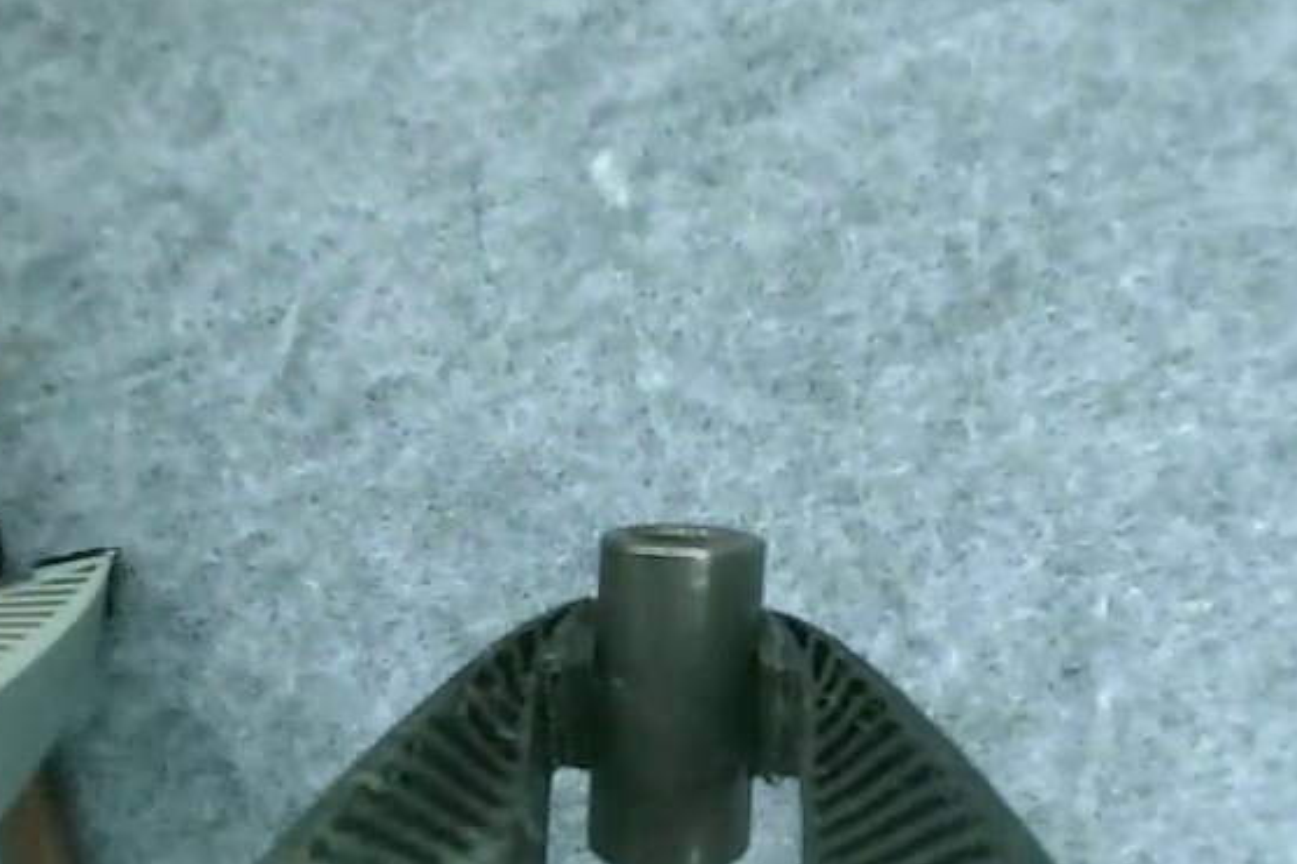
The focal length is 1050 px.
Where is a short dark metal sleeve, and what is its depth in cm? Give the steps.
Pixel: (676, 585)
Edge pixels: (599, 697), (755, 704)
Span in the image = sqrt((755 - 599)^2 + (704 - 697)^2) = 156 px
Real span ≈ 1.7 cm
Distance = focal length * real span / span in the image = 1050 * 1.7 / 156 = 11.4 cm
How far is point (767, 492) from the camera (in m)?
0.157
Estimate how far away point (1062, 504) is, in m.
0.153
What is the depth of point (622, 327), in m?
0.160
